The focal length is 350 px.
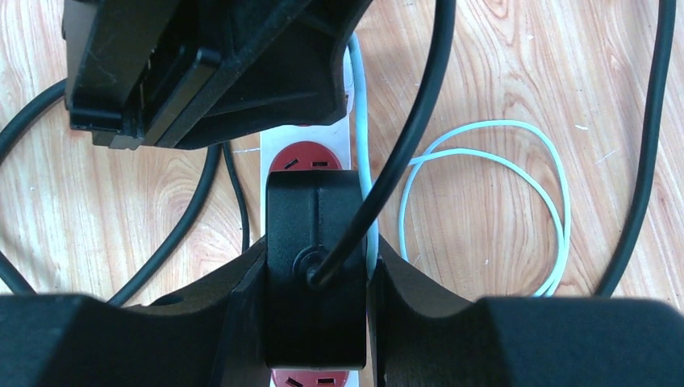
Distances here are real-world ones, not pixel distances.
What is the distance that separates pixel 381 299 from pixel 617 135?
209 millimetres

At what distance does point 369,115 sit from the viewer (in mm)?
208

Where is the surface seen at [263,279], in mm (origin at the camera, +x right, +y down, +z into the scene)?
(-22, 25, 99)

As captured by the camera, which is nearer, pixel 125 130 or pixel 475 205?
pixel 125 130

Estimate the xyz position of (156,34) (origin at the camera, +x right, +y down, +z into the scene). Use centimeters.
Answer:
(-3.4, -2.9, 6.4)

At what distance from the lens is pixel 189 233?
0.199m

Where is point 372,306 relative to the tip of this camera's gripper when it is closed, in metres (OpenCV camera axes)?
(0.016, 0.016, -0.041)

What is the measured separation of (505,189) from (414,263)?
2.76 inches

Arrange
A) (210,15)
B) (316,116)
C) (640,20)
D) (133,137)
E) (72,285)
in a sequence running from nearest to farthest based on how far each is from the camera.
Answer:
(210,15) → (133,137) → (316,116) → (72,285) → (640,20)

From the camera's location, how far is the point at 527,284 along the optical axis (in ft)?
0.655

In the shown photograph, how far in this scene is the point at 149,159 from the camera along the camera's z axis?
0.664ft

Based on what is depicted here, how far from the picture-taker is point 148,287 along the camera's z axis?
0.640ft

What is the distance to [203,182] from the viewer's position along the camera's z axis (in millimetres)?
198

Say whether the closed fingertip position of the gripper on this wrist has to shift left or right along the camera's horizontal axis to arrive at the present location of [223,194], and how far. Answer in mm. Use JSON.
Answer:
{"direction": "left", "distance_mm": 61}

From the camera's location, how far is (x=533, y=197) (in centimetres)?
20.5

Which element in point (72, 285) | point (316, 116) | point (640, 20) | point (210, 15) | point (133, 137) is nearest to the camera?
point (210, 15)

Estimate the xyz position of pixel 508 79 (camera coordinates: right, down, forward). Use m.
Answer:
(0.105, -0.069, 0.212)

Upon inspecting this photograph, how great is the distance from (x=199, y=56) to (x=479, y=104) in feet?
0.603

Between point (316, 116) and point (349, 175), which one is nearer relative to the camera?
point (349, 175)

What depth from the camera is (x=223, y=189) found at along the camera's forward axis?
20.2 centimetres

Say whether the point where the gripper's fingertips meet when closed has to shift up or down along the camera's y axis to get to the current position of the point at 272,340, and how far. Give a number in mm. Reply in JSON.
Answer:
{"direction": "down", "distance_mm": 24}

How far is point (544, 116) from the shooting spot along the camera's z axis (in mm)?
210

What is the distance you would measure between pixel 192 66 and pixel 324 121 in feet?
0.260

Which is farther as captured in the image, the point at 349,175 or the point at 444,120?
the point at 444,120

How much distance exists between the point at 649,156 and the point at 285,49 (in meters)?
0.230

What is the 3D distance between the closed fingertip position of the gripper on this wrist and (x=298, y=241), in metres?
0.047
